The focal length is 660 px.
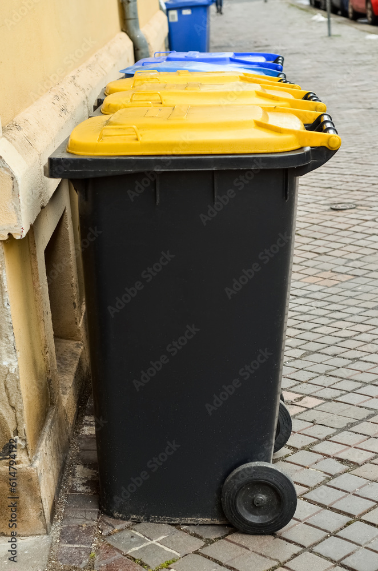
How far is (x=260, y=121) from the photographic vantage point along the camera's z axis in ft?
7.85

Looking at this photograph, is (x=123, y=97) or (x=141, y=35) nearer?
(x=123, y=97)

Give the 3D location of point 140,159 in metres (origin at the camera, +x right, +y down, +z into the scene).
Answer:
(-0.17, -0.43, 2.25)

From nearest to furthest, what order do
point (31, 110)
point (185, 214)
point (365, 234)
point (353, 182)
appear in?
point (185, 214) → point (31, 110) → point (365, 234) → point (353, 182)

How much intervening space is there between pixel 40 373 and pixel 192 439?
729 mm

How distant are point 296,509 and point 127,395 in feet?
2.83

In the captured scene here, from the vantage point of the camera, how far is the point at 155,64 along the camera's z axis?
16.3 ft

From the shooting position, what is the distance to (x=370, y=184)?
7531 mm

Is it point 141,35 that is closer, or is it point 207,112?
point 207,112

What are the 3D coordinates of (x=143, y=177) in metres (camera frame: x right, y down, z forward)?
(-0.16, -0.38, 2.32)

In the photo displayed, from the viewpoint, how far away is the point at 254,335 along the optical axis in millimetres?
2500

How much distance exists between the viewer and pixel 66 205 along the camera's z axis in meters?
3.69

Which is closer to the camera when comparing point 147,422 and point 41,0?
point 147,422

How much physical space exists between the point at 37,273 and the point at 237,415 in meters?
1.03

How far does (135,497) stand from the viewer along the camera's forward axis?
2705mm

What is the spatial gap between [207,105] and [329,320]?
2.26m

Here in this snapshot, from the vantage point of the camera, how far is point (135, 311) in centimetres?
246

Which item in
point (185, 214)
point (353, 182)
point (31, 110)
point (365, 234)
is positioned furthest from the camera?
point (353, 182)

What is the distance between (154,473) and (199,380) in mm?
450

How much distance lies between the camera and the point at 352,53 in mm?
16922

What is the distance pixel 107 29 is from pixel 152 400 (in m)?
4.86

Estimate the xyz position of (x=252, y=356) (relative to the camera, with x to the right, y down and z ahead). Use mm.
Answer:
(242, 272, 2527)

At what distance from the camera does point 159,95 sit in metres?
2.93
